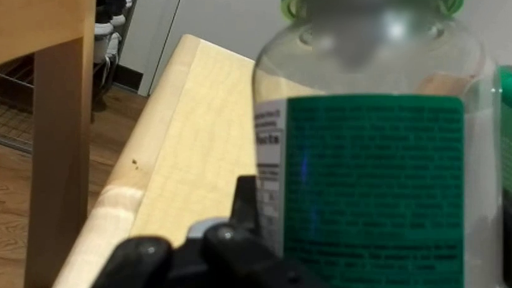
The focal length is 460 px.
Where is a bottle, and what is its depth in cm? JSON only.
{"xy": [375, 75], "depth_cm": 11.5}
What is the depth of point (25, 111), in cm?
177.3
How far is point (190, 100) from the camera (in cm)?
44.7
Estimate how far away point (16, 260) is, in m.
1.200
